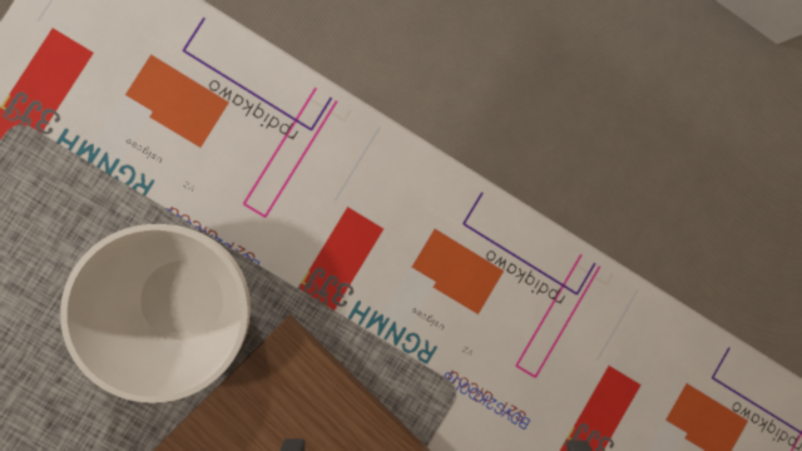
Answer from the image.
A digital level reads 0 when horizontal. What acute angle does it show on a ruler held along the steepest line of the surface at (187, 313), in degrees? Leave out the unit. 0
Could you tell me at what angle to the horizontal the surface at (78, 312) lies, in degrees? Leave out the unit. 84
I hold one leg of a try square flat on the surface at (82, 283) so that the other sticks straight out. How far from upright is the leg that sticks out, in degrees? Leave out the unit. 85
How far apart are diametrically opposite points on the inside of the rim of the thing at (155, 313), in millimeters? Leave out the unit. 101
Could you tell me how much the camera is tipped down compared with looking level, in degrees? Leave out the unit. 84
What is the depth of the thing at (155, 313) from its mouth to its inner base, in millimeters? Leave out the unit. 51
